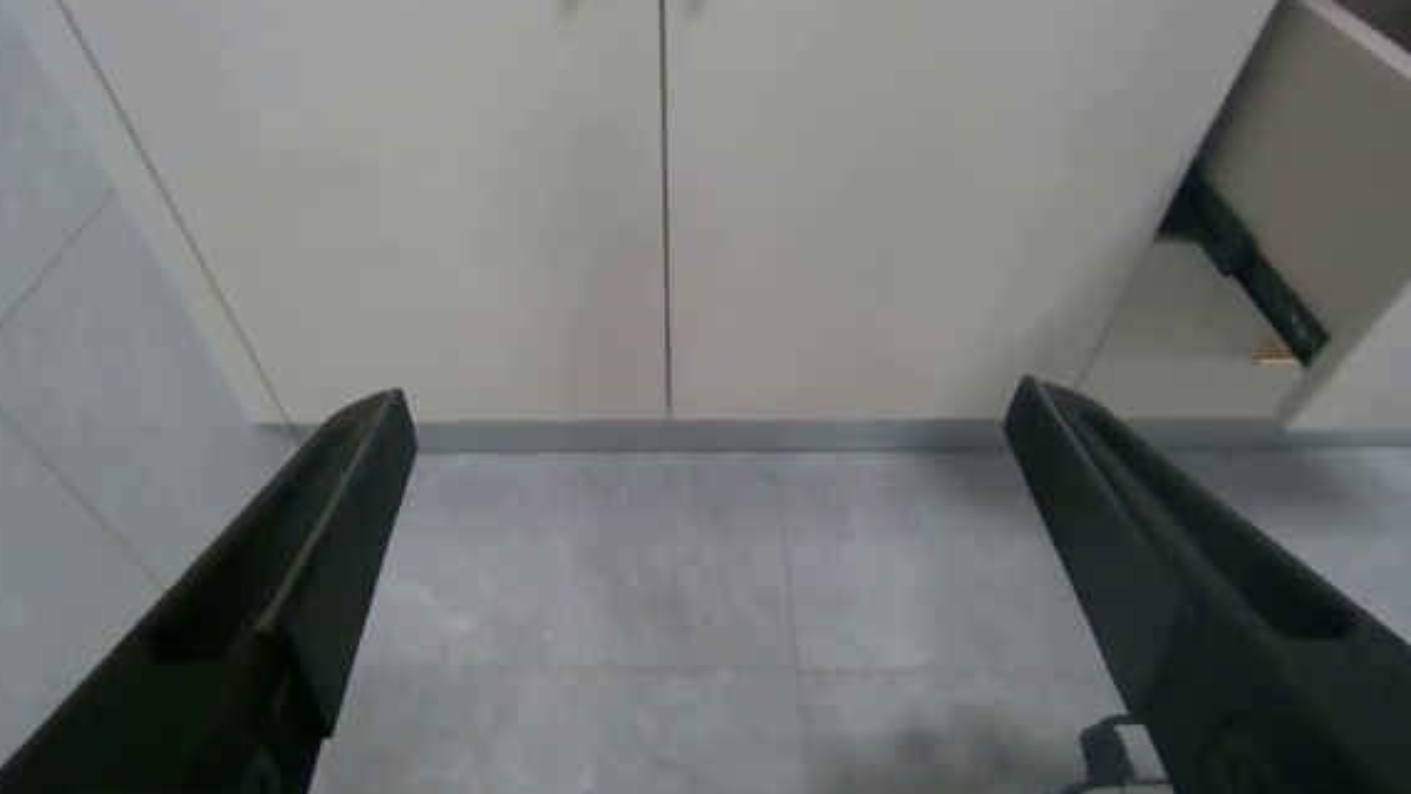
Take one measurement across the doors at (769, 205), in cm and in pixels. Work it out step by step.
Real size ≈ 82.7 cm
Edge pixels: (174, 205), (1164, 205)
Apparent size = 1164 − 174 = 990 px
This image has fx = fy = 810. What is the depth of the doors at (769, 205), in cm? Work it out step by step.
Distance = focal length × real size ÷ apparent size = 810 × 82.7 ÷ 990 = 67.7 cm
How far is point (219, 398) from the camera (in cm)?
82.0
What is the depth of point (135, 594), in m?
0.686
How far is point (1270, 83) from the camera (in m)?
0.571
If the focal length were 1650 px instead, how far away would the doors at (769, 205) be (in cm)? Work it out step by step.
Distance = focal length × real size ÷ apparent size = 1650 × 82.7 ÷ 990 = 137.8 cm
